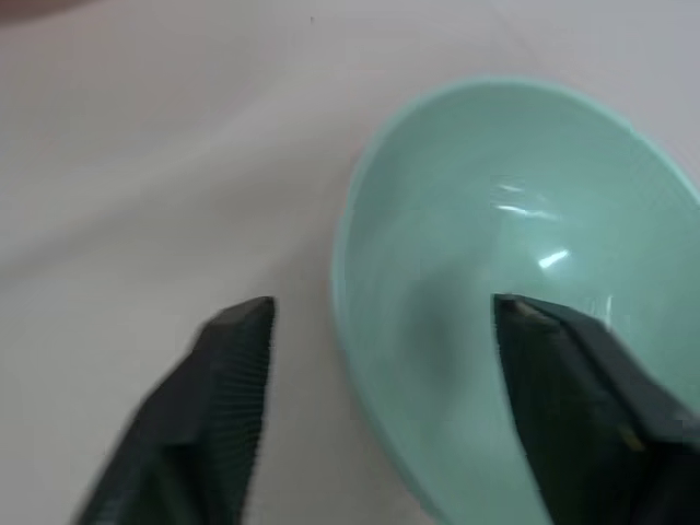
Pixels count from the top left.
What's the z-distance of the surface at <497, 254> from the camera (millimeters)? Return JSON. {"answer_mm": 162}
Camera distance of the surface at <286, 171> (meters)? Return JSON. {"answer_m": 0.165}
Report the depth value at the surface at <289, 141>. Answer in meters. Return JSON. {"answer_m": 0.170}
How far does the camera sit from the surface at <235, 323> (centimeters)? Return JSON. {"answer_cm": 8.1}
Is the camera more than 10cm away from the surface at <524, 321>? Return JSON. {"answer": false}
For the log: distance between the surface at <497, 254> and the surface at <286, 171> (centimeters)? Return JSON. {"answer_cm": 8.6}
